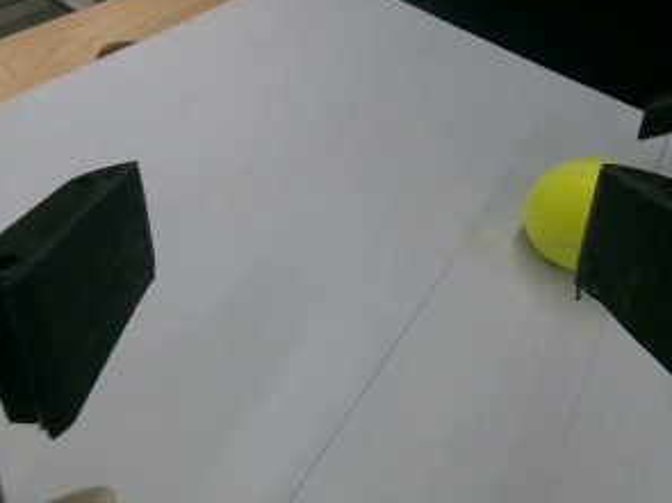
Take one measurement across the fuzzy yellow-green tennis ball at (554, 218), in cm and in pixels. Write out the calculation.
True span: about 5.7 cm
Opposite edges: (544, 253), (573, 160)
Apparent span = sqrt((573 - 544)^2 + (253 - 160)^2) = 97 px
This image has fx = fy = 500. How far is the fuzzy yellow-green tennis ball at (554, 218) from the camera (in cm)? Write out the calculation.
Depth = focal length * true span / apparent span = 500 * 5.7 / 97 = 29.4 cm
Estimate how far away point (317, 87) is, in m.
0.397
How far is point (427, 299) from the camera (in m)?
0.281
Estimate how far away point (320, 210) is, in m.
0.312
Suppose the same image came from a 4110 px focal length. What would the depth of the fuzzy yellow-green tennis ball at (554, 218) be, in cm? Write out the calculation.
Depth = focal length * true span / apparent span = 4110 * 5.7 / 97 = 241.5 cm
